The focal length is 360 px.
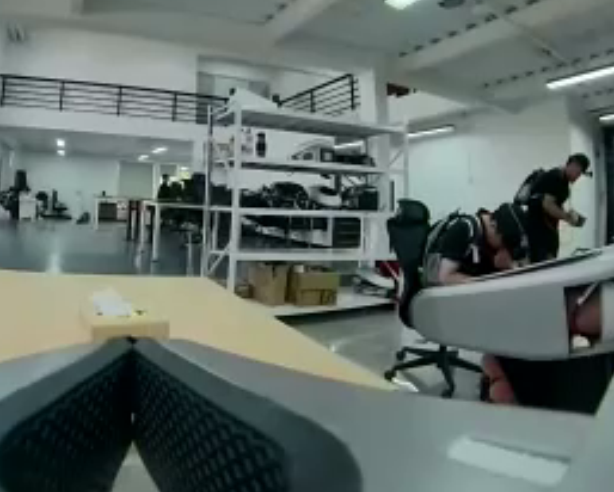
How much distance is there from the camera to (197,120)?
16.200 ft

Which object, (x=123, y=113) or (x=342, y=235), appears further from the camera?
(x=342, y=235)

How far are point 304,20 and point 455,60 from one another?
2352mm

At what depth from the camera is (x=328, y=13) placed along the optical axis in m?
3.096

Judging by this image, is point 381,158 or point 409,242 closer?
point 409,242

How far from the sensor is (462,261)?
2.124 meters

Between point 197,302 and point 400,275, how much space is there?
10.229 feet

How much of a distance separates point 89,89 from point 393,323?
4.542m

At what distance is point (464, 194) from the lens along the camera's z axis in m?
6.342

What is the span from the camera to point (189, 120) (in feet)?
15.986

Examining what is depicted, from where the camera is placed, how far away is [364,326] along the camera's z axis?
3432mm

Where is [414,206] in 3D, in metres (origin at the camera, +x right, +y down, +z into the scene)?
(0.722, -0.246, 2.605)

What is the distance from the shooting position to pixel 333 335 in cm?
310.4

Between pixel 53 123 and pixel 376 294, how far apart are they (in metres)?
4.405

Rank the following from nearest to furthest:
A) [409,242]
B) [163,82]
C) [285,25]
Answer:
[409,242] → [285,25] → [163,82]

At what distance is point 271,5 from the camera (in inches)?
113.51

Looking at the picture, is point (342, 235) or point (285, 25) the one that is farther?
point (342, 235)

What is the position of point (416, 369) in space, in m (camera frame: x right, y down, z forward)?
(0.757, 0.813, 2.621)

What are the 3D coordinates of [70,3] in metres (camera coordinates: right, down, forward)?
(-1.734, -1.967, 2.027)

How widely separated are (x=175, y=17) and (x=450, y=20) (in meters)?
2.663

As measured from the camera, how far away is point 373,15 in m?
3.204

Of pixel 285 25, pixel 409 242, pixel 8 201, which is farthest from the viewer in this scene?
pixel 8 201

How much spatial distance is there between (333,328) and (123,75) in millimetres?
4126
